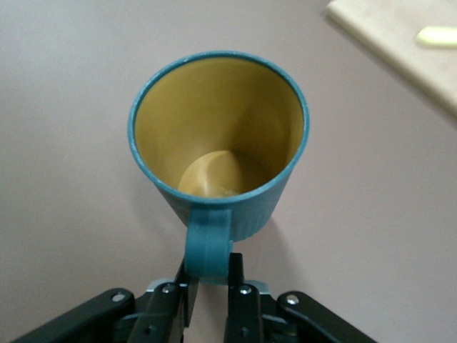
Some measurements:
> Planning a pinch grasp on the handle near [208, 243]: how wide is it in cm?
About 1.7 centimetres, judging by the image.
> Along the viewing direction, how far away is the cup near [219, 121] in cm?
The cup near [219, 121] sits about 16.9 centimetres away.
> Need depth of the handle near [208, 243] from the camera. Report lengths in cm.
Its depth is about 10.6 centimetres.
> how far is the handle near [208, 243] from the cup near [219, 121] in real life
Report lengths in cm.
Close to 8.6 centimetres.
